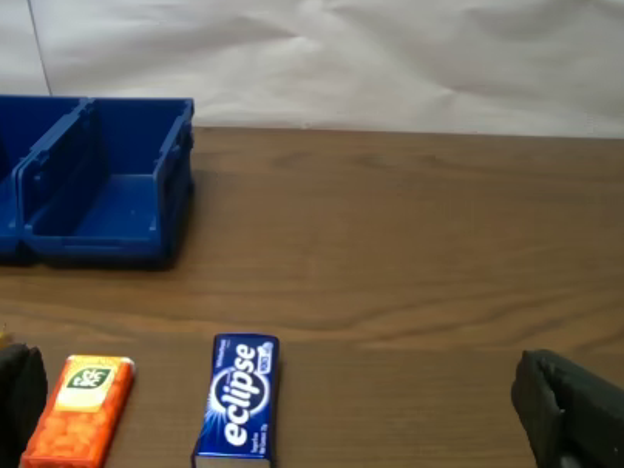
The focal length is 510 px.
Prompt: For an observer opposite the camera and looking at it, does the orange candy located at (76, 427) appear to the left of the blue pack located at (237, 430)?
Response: no

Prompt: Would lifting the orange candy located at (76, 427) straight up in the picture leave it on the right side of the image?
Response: no

